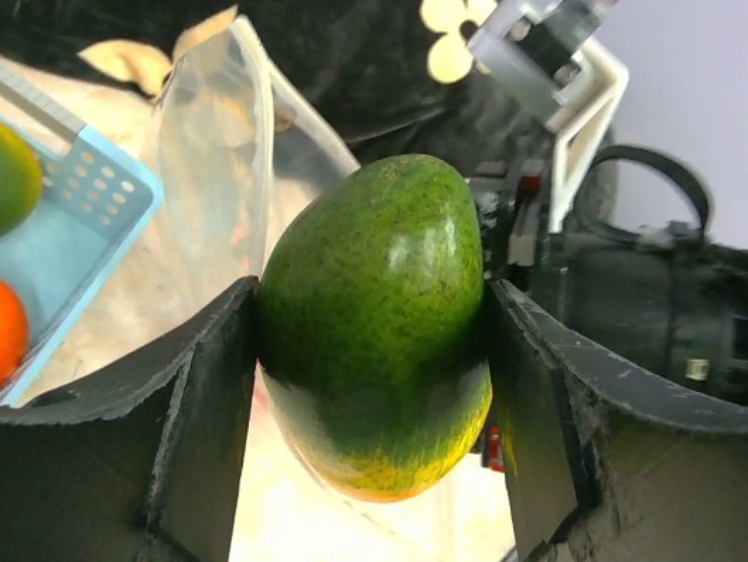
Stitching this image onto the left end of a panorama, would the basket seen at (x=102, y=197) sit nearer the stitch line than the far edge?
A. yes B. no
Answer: B
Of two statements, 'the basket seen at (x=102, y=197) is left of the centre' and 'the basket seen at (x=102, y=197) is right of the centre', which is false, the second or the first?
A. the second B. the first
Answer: A
